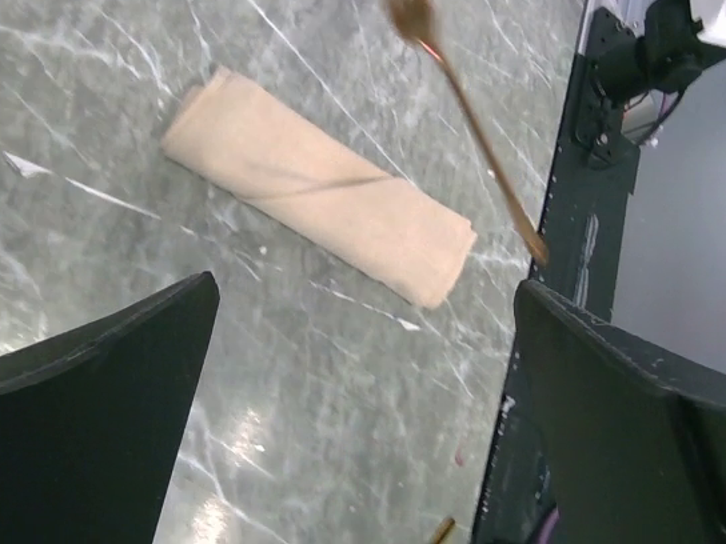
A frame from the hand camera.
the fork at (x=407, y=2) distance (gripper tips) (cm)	14.3
